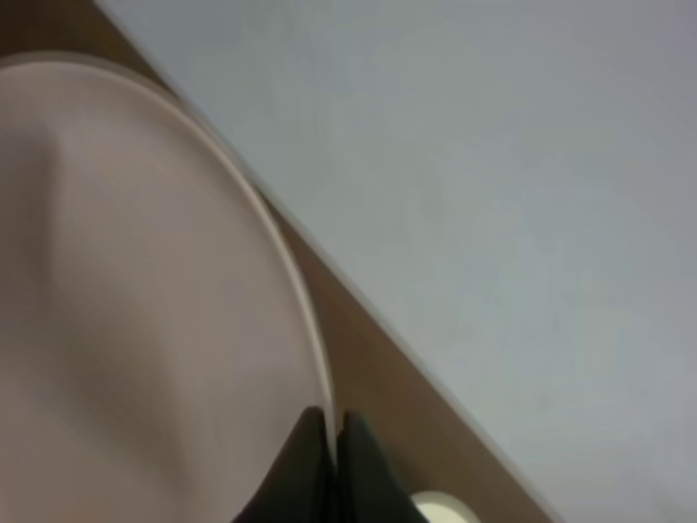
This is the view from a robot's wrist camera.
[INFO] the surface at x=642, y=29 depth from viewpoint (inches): 11.5
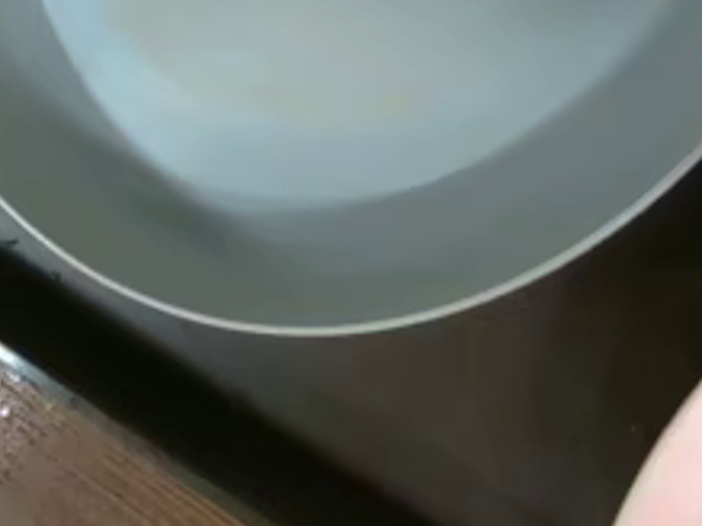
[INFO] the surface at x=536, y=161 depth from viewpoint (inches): 7.1
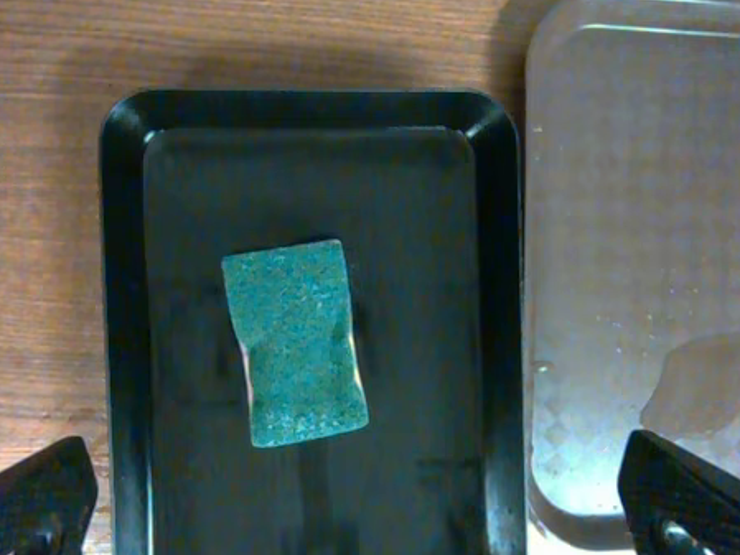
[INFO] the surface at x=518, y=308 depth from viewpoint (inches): 10.5
